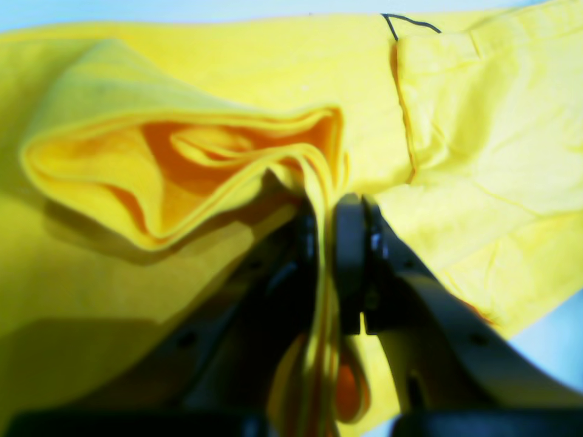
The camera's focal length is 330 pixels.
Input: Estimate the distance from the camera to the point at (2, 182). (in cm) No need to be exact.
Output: Somewhere near 12 centimetres.
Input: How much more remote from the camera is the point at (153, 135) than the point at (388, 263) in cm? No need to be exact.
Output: Depth difference is 4 centimetres.
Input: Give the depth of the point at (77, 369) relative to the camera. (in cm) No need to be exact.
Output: 12 centimetres, roughly.
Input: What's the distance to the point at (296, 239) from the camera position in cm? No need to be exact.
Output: It's about 9 centimetres away.
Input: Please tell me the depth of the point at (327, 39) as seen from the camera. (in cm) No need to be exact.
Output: About 17 centimetres.
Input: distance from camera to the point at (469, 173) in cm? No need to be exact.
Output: About 16 centimetres.
